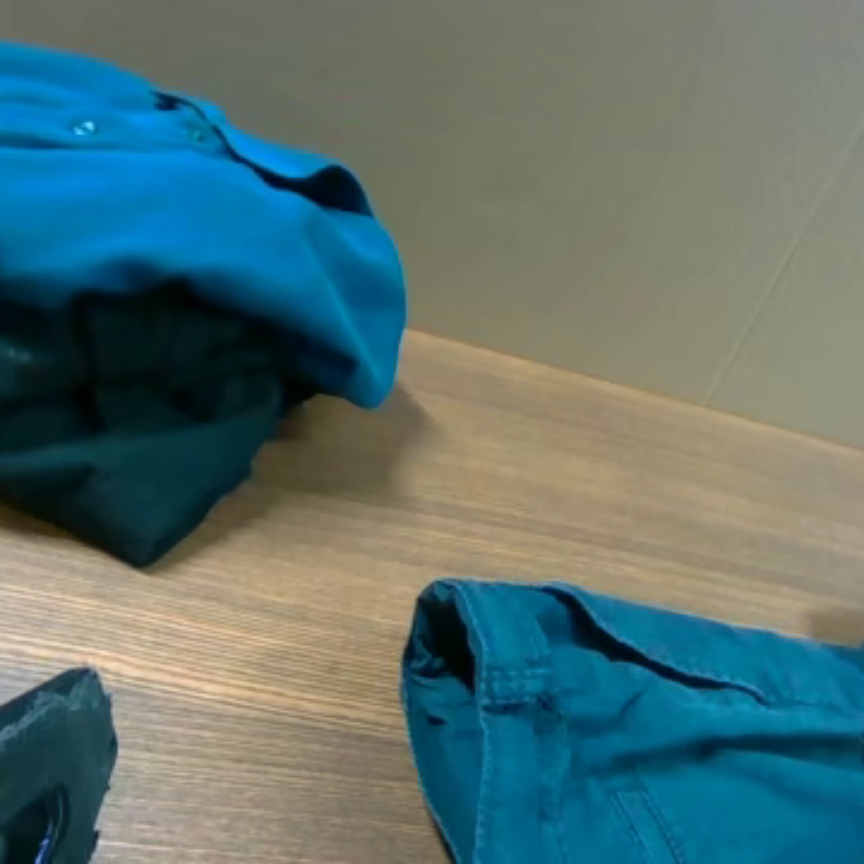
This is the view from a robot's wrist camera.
Q: Is the blue fabric at column 75, row 178 positioned on the right or on the left of the cloth at column 711, row 742, as seen in the image?
A: left
Q: For the blue fabric at column 75, row 178 to reach the cloth at column 711, row 742, which vertical direction in the image does it need to move?
A: down
